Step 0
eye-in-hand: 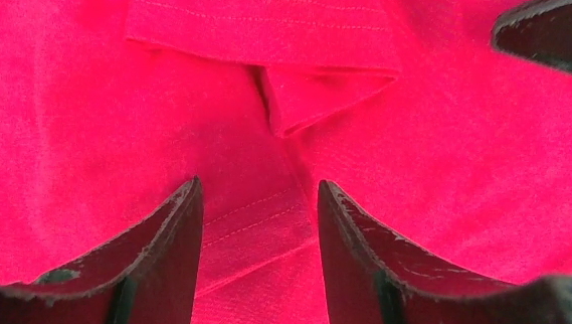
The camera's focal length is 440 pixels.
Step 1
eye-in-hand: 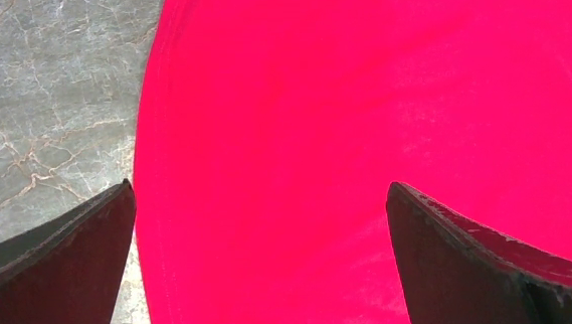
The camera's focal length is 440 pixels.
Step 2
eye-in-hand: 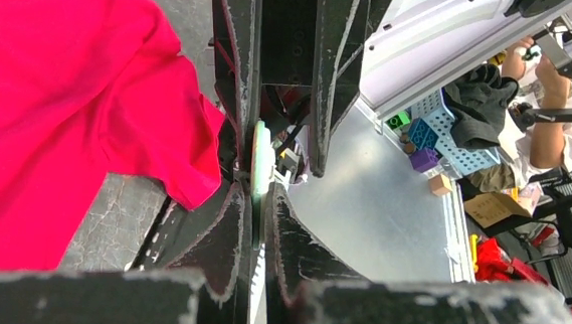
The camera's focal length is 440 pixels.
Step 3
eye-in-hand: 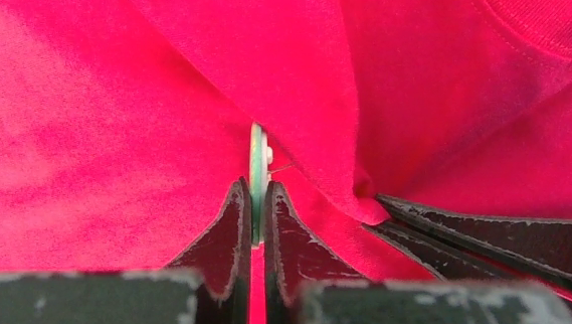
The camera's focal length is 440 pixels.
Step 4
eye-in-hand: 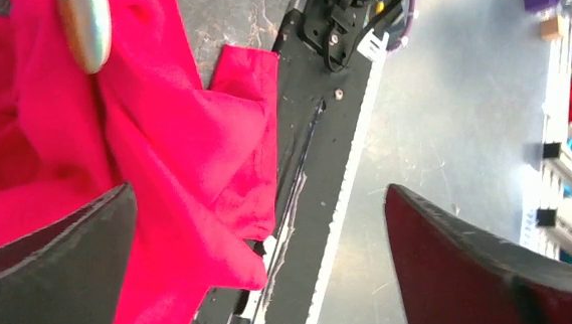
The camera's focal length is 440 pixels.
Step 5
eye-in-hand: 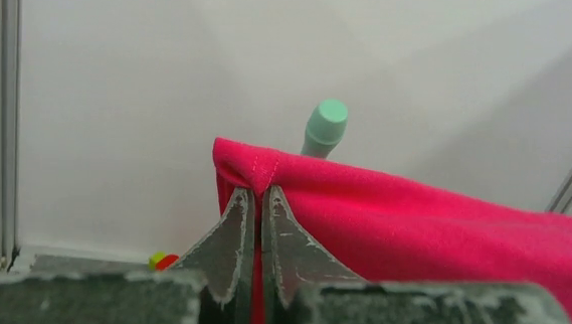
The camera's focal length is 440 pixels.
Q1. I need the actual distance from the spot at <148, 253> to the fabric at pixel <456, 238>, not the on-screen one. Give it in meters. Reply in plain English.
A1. It's about 0.876 metres.

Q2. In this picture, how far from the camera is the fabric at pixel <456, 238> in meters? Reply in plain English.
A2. 0.161 metres, roughly.

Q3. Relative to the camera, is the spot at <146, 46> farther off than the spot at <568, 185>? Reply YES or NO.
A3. NO.

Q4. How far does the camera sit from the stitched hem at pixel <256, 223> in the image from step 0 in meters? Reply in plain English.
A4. 0.160 metres.

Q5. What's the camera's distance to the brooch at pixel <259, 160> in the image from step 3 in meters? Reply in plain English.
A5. Roughly 0.134 metres.

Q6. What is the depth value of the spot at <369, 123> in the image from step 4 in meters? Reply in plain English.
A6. It's 0.464 metres away.

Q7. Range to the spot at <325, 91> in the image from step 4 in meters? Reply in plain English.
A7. Its depth is about 0.427 metres.

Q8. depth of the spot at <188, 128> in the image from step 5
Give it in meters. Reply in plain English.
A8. I'd say 0.823 metres.

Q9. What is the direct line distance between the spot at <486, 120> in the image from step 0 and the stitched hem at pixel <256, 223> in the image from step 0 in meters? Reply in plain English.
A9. Roughly 0.101 metres.

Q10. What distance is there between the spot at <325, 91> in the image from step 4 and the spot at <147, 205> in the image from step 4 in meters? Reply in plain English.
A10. My estimate is 0.231 metres.

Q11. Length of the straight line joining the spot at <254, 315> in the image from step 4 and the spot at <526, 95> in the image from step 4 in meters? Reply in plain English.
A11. Approximately 0.577 metres.

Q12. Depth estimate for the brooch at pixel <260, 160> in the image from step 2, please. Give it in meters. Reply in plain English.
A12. About 0.134 metres.

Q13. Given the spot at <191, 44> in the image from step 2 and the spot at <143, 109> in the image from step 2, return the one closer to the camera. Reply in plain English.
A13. Looks like the spot at <143, 109> in the image from step 2.

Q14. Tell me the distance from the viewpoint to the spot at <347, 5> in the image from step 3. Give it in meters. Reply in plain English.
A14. Estimated at 0.151 metres.

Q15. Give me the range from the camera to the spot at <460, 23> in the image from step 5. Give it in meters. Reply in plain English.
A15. The spot at <460, 23> in the image from step 5 sits about 0.819 metres away.

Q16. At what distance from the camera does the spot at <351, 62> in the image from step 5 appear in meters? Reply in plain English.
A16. Depth: 0.819 metres.

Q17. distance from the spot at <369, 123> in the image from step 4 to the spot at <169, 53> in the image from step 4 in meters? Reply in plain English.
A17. Straight line: 0.229 metres.

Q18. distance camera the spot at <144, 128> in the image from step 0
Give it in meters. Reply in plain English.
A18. Estimated at 0.146 metres.

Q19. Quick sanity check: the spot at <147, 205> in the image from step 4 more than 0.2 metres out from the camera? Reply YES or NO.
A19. YES.

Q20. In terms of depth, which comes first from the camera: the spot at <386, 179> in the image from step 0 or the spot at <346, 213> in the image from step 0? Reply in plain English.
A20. The spot at <346, 213> in the image from step 0 is closer.

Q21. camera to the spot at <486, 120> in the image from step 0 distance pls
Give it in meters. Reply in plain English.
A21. Depth: 0.177 metres.

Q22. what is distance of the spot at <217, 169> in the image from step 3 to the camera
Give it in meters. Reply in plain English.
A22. Approximately 0.164 metres.

